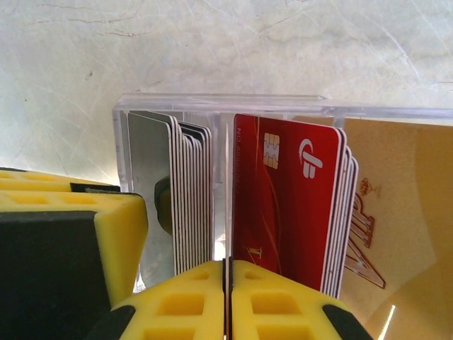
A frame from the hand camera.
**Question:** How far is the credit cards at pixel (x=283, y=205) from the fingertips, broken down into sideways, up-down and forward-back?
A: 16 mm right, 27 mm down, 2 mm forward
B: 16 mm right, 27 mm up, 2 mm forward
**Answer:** B

